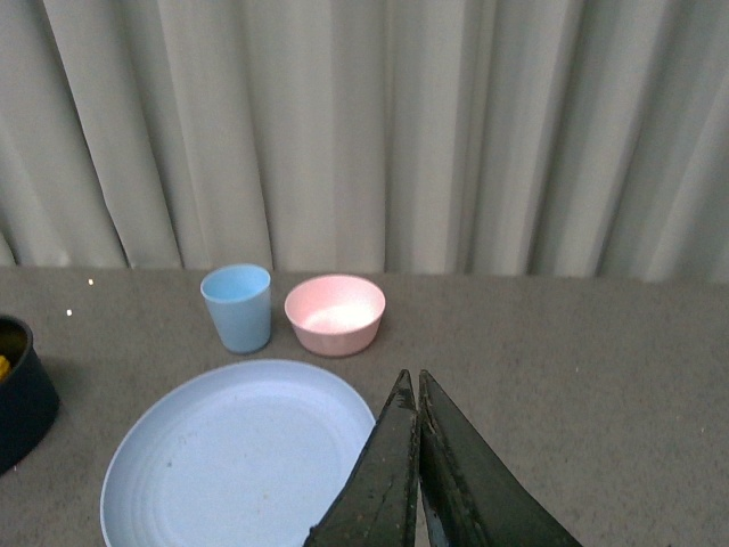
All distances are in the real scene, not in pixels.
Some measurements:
Q: Determine the distance from the spot at column 546, row 449 to the spot at column 142, row 442.
A: 364 mm
Q: Tell me the distance between the spot at column 575, row 304 and the spot at column 195, row 507.
A: 514 mm
Q: The spot at column 412, row 339 from the spot at column 526, row 88, distance?
A: 342 mm
Q: Note to self: check how much farther the spot at column 105, row 185 is from the camera than the spot at column 546, row 449.
A: 201 mm
